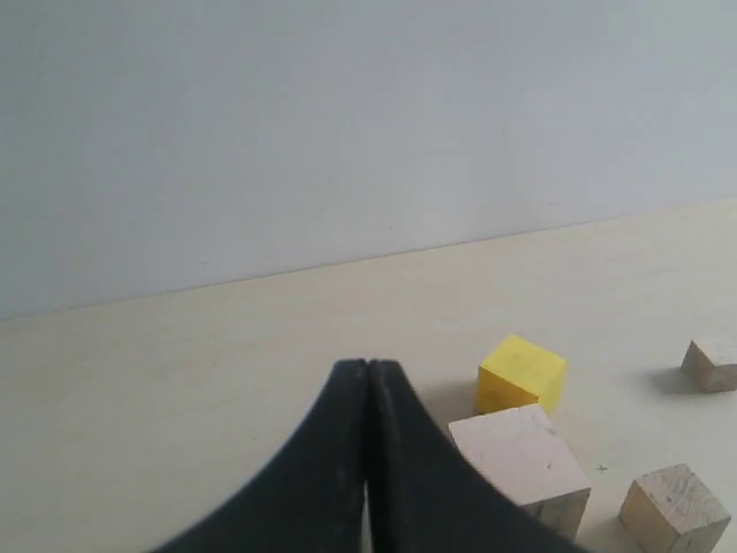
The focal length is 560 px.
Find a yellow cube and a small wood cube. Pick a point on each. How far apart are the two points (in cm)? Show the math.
Yellow cube: at (521, 375), depth ≈ 52.1 cm
Small wood cube: at (671, 513), depth ≈ 41.9 cm
Offset across the image ≈ 11.4 cm
Depth offset = 52.1 - 41.9 = 10.2 cm
Total distance = √(offset across the image² + depth offset²) = √(11.4² + 10.2²) = 15.3 cm
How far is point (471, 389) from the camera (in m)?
0.585
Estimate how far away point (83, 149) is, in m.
0.617
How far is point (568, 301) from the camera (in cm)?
70.6
